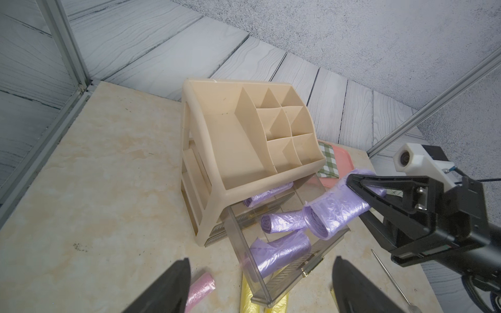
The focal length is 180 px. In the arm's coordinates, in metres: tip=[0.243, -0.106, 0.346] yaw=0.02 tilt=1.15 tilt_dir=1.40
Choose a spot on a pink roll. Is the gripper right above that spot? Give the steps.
Pink roll: pixel (202, 287)
Where the gripper would land: (190, 294)
Error right in the image ≈ 0.017 m
Error up in the image ≈ 0.010 m
Image right, in the arm's axes = (cos(yaw), sin(yaw)) = (cos(0.02), sin(0.02)) = (1.000, 0.020)
Image up, in the arm's axes = (-sin(yaw), cos(yaw)) = (-0.020, 1.000)
Move = error right × image right + error up × image up = 0.017 × (1.000, 0.020) + 0.010 × (-0.020, 1.000) = (0.017, 0.010) m
New position = tip + move = (0.243, -0.106) + (0.017, 0.010) = (0.260, -0.096) m
Length of the move = √(0.017² + 0.010²) = 0.01972 m
Lined up (within 0.02 m)? 0.01972 < 0.02, so yes
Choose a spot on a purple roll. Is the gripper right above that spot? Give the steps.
Purple roll: pixel (329, 212)
Where the gripper would land: (190, 294)
Error right in the image ≈ 0.109 m
Error up in the image ≈ 0.064 m
Image right, in the arm's axes = (cos(yaw), sin(yaw)) = (cos(0.02), sin(0.02)) = (1.000, 0.020)
Image up, in the arm's axes = (-sin(yaw), cos(yaw)) = (-0.020, 1.000)
Move = error right × image right + error up × image up = 0.109 × (1.000, 0.020) + 0.064 × (-0.020, 1.000) = (0.108, 0.066) m
New position = tip + move = (0.243, -0.106) + (0.108, 0.066) = (0.351, -0.040) m
Length of the move = √(0.108² + 0.066²) = 0.127 m
Lined up (within 0.02 m)? 0.127 ≥ 0.02, so no
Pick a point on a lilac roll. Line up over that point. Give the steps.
Lilac roll: pixel (275, 222)
Where the gripper would land: (190, 294)
Error right in the image ≈ 0.086 m
Error up in the image ≈ 0.078 m
Image right, in the arm's axes = (cos(yaw), sin(yaw)) = (cos(0.02), sin(0.02)) = (1.000, 0.020)
Image up, in the arm's axes = (-sin(yaw), cos(yaw)) = (-0.020, 1.000)
Move = error right × image right + error up × image up = 0.086 × (1.000, 0.020) + 0.078 × (-0.020, 1.000) = (0.084, 0.080) m
New position = tip + move = (0.243, -0.106) + (0.084, 0.080) = (0.327, -0.026) m
Length of the move = √(0.084² + 0.080²) = 0.116 m
Lined up before moving (within 0.02 m)? 0.116 ≥ 0.02, so no
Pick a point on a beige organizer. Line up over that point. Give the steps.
Beige organizer: pixel (251, 149)
Where the gripper would land: (190, 294)
Error right in the image ≈ 0.033 m
Error up in the image ≈ 0.174 m
Image right, in the arm's axes = (cos(yaw), sin(yaw)) = (cos(0.02), sin(0.02)) = (1.000, 0.020)
Image up, in the arm's axes = (-sin(yaw), cos(yaw)) = (-0.020, 1.000)
Move = error right × image right + error up × image up = 0.033 × (1.000, 0.020) + 0.174 × (-0.020, 1.000) = (0.030, 0.175) m
New position = tip + move = (0.243, -0.106) + (0.030, 0.175) = (0.273, 0.069) m
Length of the move = √(0.030² + 0.175²) = 0.178 m
Lined up before moving (within 0.02 m)? 0.178 ≥ 0.02, so no
